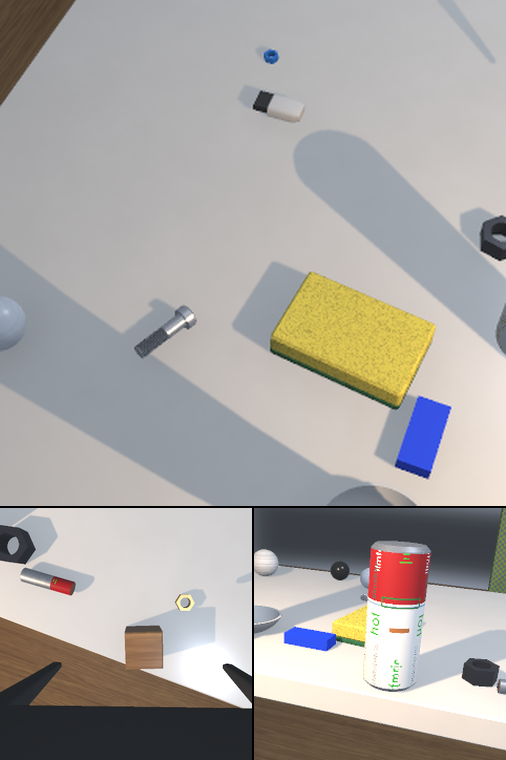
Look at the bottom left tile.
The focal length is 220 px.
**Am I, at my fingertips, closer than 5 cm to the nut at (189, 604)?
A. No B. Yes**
A.

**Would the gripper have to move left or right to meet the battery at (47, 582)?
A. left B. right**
A.

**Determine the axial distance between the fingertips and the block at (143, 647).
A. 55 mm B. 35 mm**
A.

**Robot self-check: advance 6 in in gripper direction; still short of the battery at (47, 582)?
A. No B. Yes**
A.

